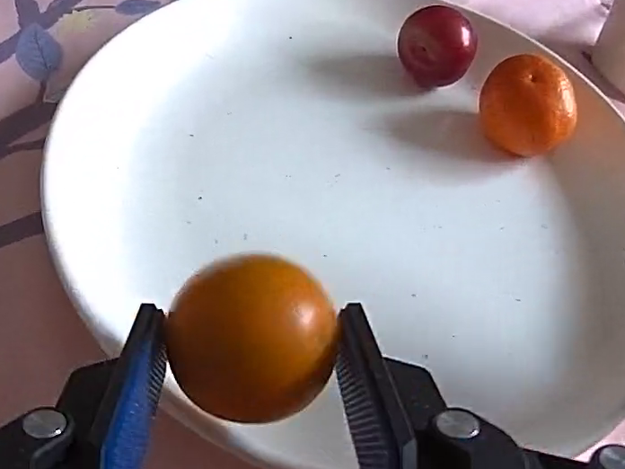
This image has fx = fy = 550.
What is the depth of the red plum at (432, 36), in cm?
26.5
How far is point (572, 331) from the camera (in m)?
0.18
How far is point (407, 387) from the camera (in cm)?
9.0
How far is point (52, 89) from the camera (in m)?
0.26
